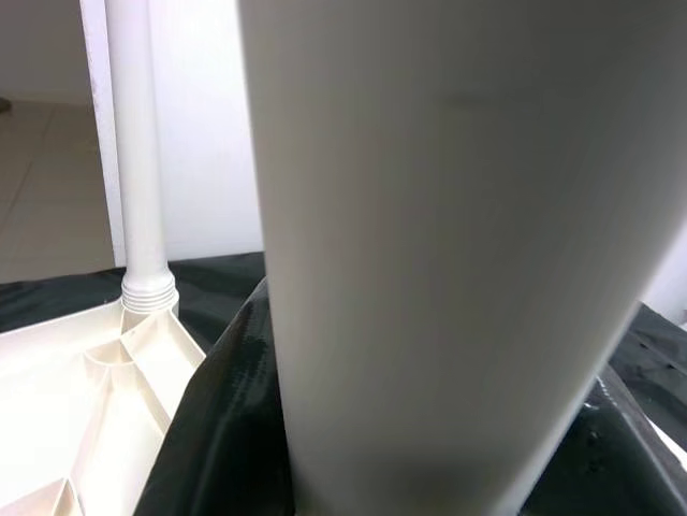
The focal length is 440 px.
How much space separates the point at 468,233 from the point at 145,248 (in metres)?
0.476

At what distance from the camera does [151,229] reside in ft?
1.519

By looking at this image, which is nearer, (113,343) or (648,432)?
(648,432)

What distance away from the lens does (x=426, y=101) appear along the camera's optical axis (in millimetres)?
44

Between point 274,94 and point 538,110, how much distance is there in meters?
0.030

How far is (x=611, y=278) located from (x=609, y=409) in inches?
0.88

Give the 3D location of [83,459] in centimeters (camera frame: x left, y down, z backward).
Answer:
(18.7, 14.4, -31.2)

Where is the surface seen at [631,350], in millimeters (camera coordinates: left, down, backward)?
(-420, 138, -641)

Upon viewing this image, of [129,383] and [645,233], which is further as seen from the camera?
[129,383]

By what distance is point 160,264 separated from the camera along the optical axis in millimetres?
484

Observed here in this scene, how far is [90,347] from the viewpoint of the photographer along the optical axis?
0.425 meters

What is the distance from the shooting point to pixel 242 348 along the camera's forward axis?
65 mm

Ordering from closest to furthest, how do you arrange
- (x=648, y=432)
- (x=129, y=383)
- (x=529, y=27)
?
(x=529, y=27) → (x=648, y=432) → (x=129, y=383)

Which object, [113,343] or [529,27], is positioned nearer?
[529,27]

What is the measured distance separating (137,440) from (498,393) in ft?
1.144

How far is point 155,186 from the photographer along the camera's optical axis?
449 millimetres

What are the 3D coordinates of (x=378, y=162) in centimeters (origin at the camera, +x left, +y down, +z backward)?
(-0.4, -1.0, -4.8)

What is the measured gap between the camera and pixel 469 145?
0.149 feet

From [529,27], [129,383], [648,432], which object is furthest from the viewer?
[129,383]

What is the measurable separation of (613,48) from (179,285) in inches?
21.30

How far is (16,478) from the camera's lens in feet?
0.960

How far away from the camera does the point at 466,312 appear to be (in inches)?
2.09
